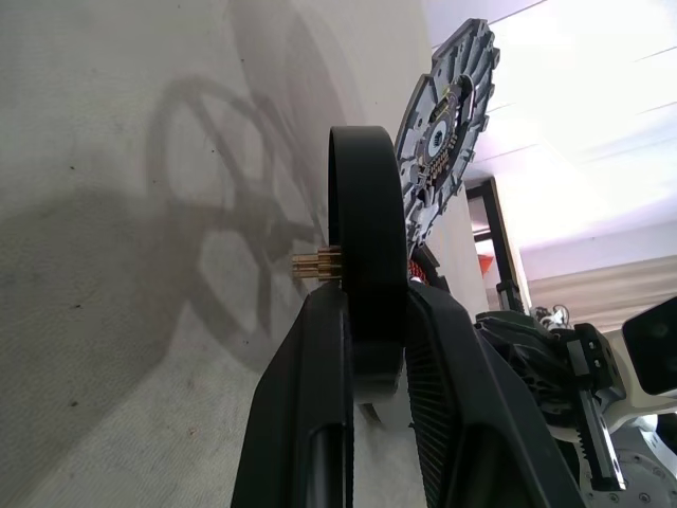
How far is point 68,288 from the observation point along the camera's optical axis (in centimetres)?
7.8

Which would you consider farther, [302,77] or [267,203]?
[302,77]

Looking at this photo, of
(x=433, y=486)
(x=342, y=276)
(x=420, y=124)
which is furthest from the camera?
(x=420, y=124)

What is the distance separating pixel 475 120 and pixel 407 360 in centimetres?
14.4

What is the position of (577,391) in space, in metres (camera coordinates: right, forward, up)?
(0.119, 0.208, -0.068)

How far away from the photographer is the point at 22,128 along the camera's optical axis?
2.98 inches

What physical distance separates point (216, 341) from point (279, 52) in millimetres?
128

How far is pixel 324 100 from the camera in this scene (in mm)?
204

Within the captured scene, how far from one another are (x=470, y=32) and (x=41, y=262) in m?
0.147

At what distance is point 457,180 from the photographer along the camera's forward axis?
0.210 metres

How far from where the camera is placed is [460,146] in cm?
19.5

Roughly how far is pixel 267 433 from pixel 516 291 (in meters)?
0.243

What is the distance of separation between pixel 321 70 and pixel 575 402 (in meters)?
0.211

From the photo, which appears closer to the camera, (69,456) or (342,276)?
(69,456)

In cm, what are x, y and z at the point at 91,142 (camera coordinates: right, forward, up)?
(-5.4, 8.8, 2.5)

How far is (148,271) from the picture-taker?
3.71 inches

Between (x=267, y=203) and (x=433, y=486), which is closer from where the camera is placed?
(x=433, y=486)

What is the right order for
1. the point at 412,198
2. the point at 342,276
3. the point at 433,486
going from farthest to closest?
the point at 412,198 > the point at 342,276 > the point at 433,486

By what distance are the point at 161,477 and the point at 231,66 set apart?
125 millimetres

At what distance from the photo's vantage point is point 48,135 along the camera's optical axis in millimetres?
80

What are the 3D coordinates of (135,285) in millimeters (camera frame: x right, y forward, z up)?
(-45, 90, -6)

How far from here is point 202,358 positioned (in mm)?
103

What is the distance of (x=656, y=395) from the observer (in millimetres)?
204
